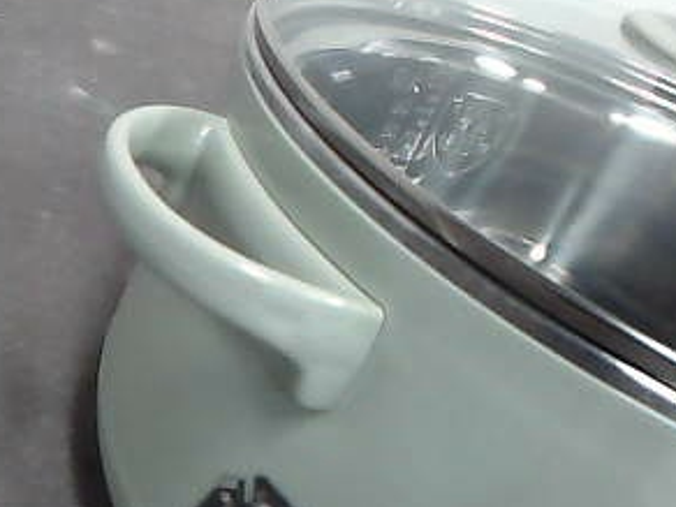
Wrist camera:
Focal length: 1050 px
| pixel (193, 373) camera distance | 21.3 cm |
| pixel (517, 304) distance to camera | 16.9 cm |
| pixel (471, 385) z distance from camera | 17.4 cm |
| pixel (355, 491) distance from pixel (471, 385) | 3.3 cm |
